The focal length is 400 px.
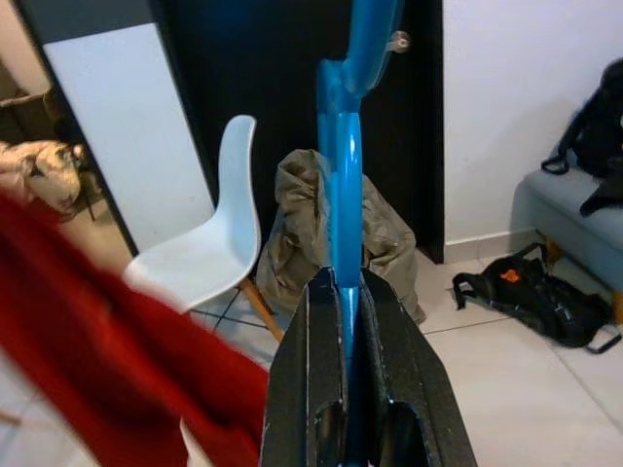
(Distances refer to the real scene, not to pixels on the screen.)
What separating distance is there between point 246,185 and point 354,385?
88.5 cm

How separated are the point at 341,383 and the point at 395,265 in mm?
1050

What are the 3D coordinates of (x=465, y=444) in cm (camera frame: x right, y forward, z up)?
(2.5, 6.3, -3.5)

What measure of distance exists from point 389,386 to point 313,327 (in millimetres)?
19

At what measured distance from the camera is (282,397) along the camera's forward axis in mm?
70

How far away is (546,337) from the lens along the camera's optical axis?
1119mm

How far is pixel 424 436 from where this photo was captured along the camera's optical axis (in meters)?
0.062

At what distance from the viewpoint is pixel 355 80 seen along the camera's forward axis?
0.086 meters

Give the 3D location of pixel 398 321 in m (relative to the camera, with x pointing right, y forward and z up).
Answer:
(0.018, 0.081, -0.020)

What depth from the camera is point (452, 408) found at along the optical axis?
0.223 ft

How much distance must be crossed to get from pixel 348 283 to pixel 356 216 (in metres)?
0.016

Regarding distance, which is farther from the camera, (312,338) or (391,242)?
(391,242)

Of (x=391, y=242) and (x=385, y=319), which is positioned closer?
(x=385, y=319)

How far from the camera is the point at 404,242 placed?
1.104 m

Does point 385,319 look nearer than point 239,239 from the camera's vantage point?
Yes

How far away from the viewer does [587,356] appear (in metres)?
1.047

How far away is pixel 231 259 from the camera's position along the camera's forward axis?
1.085 m

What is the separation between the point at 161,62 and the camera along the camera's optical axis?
1.117 meters

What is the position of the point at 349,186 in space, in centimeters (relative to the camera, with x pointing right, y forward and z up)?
(0.9, 9.1, 0.9)

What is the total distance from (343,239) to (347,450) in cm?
4.3

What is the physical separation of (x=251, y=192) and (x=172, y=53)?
512 mm
